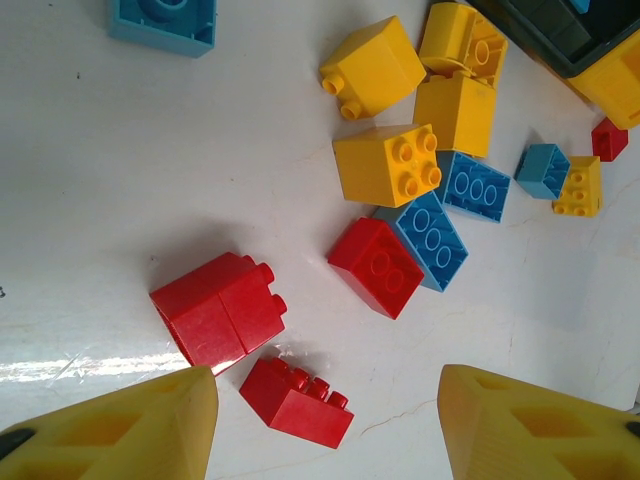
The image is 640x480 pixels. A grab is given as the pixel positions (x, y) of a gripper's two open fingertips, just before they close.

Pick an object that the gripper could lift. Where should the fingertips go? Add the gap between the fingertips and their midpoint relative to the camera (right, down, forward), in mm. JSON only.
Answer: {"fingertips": [[267, 433], [314, 350]], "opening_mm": 48, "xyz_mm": [-15, 78, 202]}

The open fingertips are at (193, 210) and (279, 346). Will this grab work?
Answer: Yes

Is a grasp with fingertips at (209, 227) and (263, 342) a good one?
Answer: Yes

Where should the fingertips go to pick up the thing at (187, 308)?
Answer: [[148, 346], [274, 266]]

